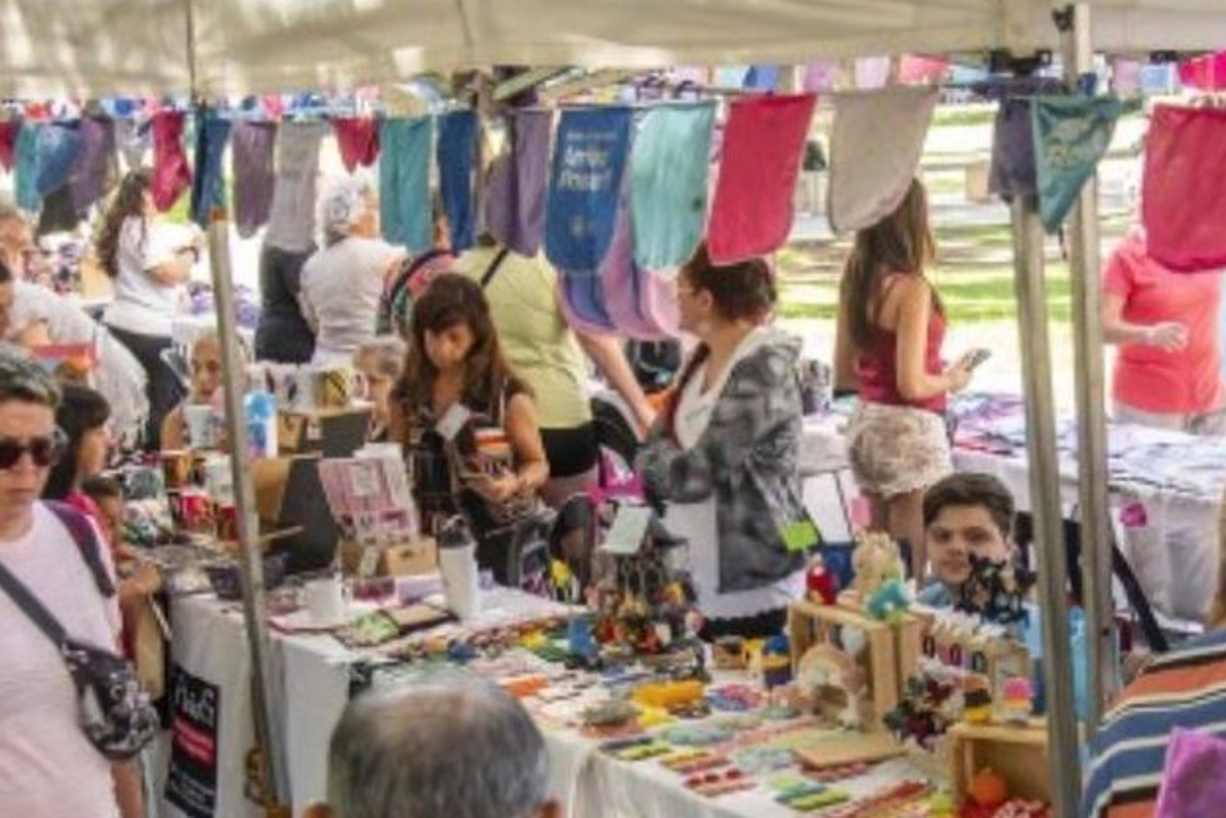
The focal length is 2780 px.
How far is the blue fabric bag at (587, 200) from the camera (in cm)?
585.9
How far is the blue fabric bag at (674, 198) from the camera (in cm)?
555.1
